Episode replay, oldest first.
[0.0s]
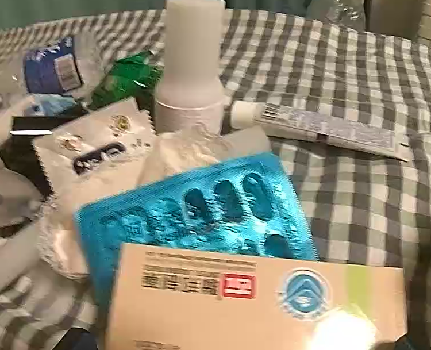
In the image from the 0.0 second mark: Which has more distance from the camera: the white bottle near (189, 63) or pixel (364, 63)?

pixel (364, 63)

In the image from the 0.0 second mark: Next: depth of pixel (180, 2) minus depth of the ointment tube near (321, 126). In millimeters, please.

-38

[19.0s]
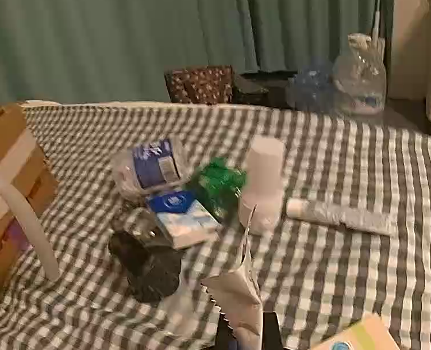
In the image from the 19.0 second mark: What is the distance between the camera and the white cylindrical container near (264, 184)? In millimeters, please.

326

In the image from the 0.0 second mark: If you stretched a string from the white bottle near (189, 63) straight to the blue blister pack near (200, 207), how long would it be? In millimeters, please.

86

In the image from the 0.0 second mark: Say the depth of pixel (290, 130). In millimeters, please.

215

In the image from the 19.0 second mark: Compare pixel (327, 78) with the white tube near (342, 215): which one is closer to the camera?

white tube near (342, 215)

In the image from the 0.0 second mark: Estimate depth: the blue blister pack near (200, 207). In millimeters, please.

147

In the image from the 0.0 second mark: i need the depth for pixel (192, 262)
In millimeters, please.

112

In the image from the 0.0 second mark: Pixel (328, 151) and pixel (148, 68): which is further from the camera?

pixel (148, 68)

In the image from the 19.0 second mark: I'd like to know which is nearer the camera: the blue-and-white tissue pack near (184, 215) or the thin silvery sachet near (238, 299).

thin silvery sachet

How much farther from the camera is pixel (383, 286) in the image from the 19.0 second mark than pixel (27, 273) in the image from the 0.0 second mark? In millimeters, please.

93

